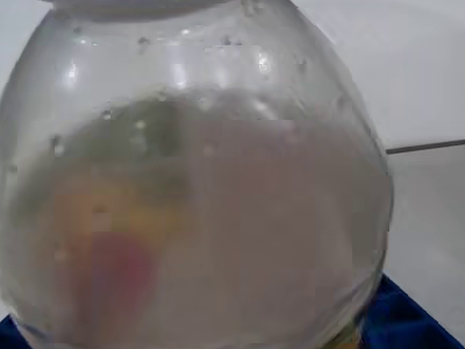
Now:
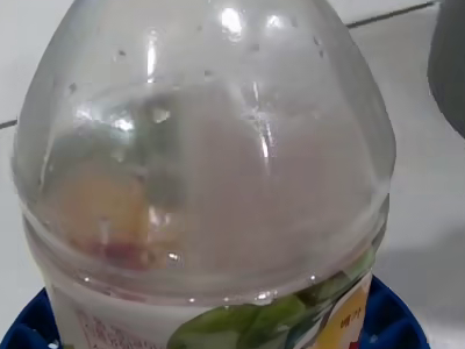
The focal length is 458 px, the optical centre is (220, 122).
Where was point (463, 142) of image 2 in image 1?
out of view
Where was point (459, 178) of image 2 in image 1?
out of view
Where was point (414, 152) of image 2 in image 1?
out of view
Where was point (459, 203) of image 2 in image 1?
out of view
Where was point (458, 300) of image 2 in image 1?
out of view
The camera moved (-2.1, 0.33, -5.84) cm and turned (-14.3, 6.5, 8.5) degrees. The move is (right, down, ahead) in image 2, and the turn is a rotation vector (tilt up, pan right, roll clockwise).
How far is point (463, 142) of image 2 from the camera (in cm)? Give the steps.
Same point in image 1: out of view, so can't triangulate
Depth by eye ≈ 28.4 cm
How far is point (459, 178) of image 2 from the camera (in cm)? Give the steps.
Same point in image 1: out of view, so can't triangulate
Depth by eye ≈ 27.1 cm
